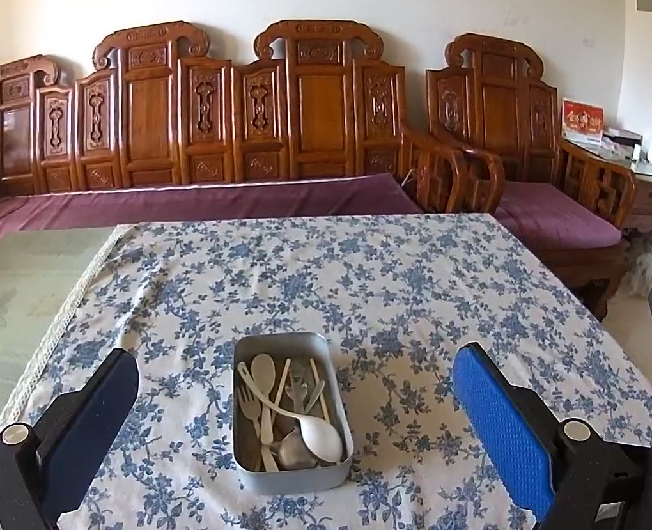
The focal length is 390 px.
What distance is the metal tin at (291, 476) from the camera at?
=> About 348 millimeters.
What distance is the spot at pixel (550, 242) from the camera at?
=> About 1134 millimeters.
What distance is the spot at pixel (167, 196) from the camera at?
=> About 1372 millimeters.
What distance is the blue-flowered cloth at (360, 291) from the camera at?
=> About 705 millimeters.
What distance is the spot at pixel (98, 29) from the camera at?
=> About 1256 millimeters.
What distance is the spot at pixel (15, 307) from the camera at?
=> About 588 millimeters.
